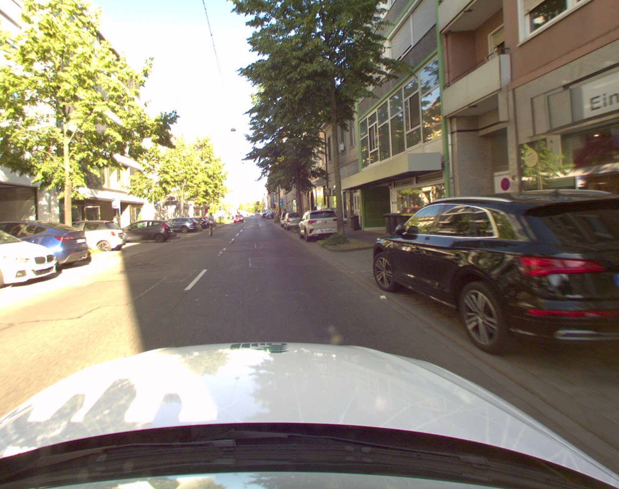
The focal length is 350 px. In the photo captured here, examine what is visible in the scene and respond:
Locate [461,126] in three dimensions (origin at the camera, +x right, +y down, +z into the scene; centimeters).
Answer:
(484, -384, 1205)

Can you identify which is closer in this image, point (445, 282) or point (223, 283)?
point (445, 282)

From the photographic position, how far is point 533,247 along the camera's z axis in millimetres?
3603

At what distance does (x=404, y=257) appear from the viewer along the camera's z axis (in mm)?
5911

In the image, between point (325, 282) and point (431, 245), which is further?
point (325, 282)

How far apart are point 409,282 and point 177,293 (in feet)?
13.6

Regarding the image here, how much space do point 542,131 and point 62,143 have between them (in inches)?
625

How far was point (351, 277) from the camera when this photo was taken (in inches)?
325

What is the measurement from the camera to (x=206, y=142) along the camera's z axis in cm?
4395

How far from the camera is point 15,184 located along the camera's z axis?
638 inches

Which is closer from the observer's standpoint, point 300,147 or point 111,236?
point 111,236

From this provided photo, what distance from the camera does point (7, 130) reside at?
40.0 ft

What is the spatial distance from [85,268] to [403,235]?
989 cm

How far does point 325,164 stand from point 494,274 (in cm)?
2972

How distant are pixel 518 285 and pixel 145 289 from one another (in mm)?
6340

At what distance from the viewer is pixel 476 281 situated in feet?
13.6

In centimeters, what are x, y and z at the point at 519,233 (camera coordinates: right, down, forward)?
(198, -13, 377)

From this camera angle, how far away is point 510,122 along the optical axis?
30.9 ft

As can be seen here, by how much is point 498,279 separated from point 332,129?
456 inches

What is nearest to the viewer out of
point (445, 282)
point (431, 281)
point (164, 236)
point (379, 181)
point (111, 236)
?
point (445, 282)

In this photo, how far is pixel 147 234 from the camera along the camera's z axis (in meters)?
20.8

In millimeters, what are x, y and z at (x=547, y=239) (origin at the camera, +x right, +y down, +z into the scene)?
(2134, -68, 3625)

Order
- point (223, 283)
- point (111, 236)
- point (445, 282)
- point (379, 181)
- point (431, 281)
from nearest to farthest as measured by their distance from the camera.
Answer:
point (445, 282)
point (431, 281)
point (223, 283)
point (111, 236)
point (379, 181)
